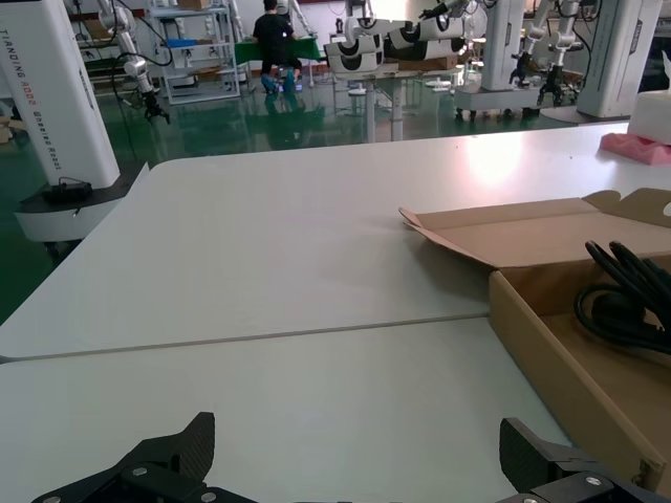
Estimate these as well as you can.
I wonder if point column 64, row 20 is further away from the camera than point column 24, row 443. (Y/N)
Y
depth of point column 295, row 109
175.5 inches
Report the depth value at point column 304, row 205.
24.1 inches
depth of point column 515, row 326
11.9 inches
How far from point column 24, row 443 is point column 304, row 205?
16.6 inches
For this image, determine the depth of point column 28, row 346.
14.7 inches
